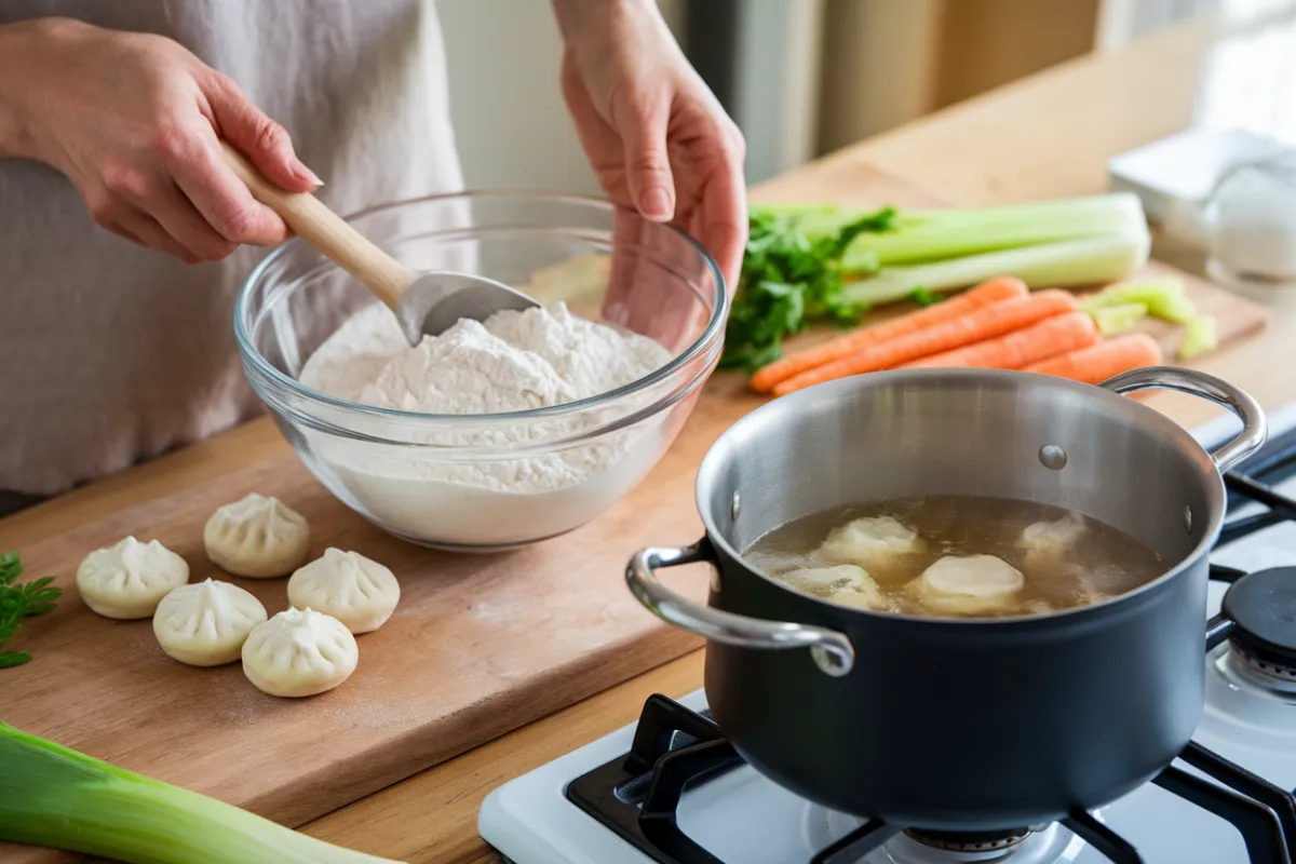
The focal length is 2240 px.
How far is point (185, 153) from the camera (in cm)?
108.1
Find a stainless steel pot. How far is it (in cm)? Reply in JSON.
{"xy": [958, 674], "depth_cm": 83.9}
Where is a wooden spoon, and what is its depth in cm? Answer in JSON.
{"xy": [378, 266], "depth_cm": 115.4}
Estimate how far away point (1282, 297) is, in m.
1.410
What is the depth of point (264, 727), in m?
1.040
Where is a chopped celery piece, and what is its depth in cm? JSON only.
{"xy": [1012, 261], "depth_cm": 140.0}
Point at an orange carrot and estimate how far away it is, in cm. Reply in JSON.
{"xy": [940, 338], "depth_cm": 132.3}
